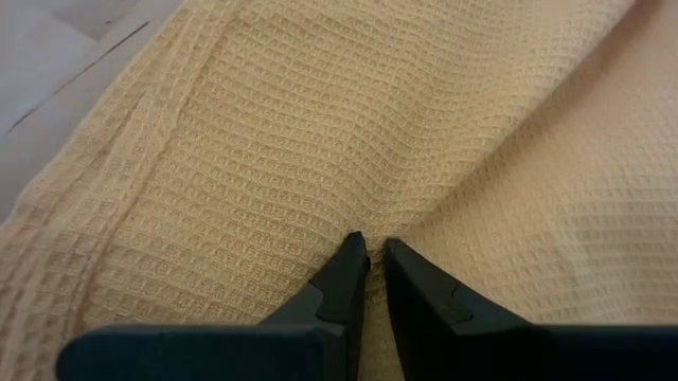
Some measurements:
* **sensor-to-towel near (350, 127) distance:** 4 inches
* **the spot at (356, 339) depth estimate:** 3 inches
* **lens-to-spot at (389, 209) distance:** 4 inches
